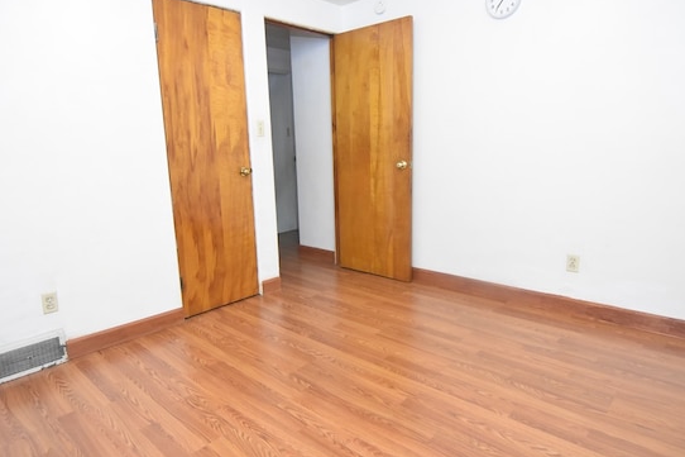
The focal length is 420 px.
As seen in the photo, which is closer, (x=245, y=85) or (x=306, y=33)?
(x=245, y=85)

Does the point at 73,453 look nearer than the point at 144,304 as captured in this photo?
Yes

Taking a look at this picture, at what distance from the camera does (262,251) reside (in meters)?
3.23

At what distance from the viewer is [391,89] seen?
3.26 meters

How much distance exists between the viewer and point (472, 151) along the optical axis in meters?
3.02

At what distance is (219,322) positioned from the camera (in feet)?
9.10

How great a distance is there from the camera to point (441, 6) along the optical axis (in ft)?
9.88

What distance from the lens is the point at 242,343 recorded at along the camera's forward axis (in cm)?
246

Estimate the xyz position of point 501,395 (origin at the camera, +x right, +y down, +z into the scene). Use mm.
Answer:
(707, 743, 1898)

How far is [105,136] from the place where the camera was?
7.68 feet

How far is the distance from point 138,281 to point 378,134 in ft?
6.70

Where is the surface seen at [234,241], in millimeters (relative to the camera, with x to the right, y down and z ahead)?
(-775, 90, 3044)

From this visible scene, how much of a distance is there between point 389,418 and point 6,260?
1.98 m

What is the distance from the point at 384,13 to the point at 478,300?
2.34m

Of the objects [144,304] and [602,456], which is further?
[144,304]

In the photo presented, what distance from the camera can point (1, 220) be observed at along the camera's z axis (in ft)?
6.71

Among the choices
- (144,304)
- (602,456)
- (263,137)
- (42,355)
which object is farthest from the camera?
(263,137)

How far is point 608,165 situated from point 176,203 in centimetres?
262

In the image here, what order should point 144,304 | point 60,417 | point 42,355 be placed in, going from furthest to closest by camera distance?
1. point 144,304
2. point 42,355
3. point 60,417

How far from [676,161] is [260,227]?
2.60m

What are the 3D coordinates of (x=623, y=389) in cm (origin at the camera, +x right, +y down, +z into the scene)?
(127, 72, 192)

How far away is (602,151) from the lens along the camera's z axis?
8.11ft

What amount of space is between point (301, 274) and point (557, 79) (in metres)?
2.43
